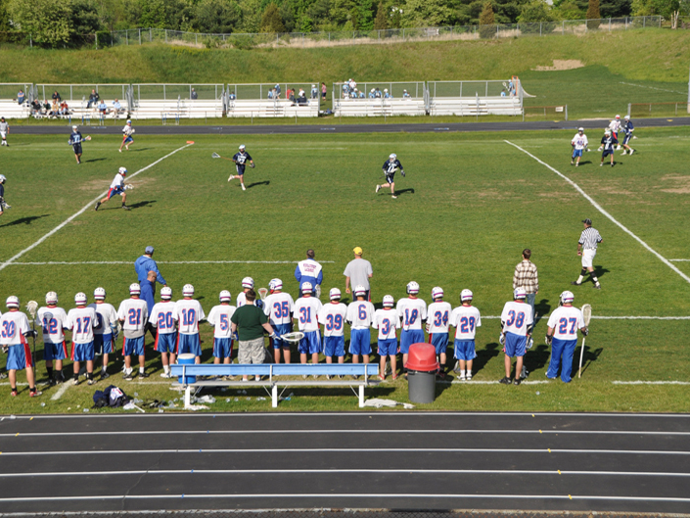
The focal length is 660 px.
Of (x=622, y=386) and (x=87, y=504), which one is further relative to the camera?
(x=622, y=386)

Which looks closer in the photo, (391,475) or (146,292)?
(391,475)

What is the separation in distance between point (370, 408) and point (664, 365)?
265 inches

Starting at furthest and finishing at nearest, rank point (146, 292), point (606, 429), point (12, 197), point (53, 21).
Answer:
point (53, 21) > point (12, 197) > point (146, 292) > point (606, 429)

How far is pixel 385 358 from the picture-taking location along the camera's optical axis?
45.8 feet

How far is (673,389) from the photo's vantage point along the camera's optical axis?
13286 mm

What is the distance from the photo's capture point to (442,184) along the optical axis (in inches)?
1220

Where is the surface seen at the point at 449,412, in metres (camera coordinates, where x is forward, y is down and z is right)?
(12.29, 2.86, 1.95)

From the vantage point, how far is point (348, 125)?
48.8 meters

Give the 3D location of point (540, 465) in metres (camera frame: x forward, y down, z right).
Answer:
(10.39, 3.24, 3.07)

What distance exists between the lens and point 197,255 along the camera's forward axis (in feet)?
72.6

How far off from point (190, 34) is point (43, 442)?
75962 mm

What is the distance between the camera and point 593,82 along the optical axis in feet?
220

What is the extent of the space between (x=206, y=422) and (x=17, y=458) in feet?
10.2

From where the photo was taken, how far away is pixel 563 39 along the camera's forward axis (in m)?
78.4

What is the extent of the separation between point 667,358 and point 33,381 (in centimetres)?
1344

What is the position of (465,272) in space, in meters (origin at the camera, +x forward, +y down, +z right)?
(20.55, 0.43, 3.75)

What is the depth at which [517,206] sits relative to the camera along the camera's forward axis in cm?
2760

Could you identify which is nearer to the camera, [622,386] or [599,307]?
[622,386]

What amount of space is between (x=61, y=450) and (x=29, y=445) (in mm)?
645

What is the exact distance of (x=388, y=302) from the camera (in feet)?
43.7

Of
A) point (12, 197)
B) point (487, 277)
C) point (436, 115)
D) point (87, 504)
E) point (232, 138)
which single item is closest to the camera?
point (87, 504)

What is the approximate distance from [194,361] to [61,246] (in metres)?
12.4
